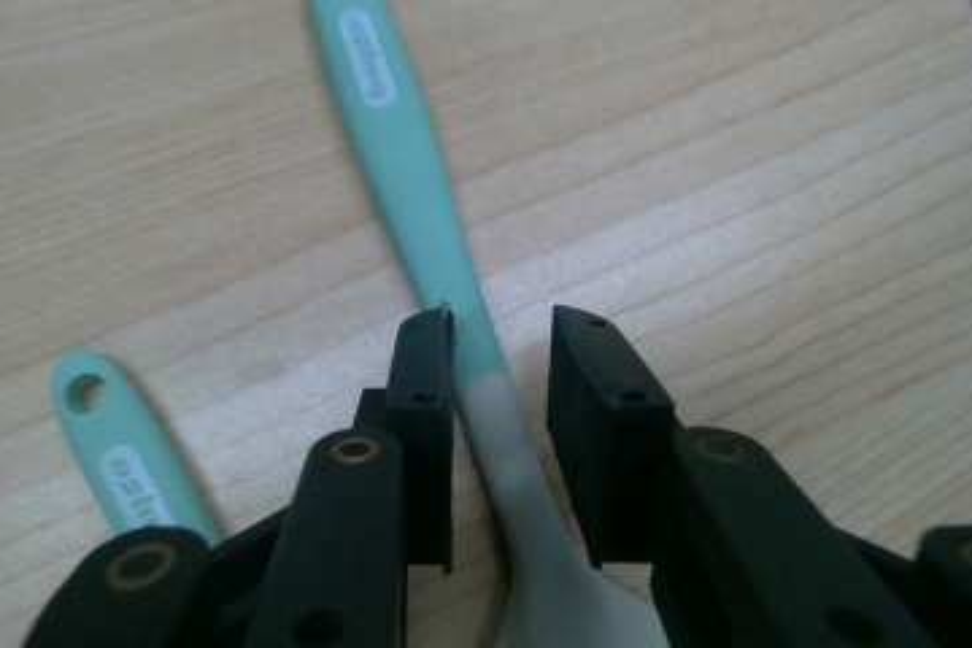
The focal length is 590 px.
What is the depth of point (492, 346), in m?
0.100
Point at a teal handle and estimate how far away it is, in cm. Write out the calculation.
Pixel: (136, 473)
Opposite edges: (86, 479), (167, 435)
Apparent span = √((167 − 86)² + (479 − 435)²) = 92 px
Real span ≈ 1.6 cm
Depth = focal length × real span / apparent span = 590 × 1.6 / 92 = 10.3 cm
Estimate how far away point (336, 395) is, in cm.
11.5
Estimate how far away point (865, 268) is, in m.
0.122
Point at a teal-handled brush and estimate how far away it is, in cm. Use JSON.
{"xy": [568, 611], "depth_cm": 8.9}
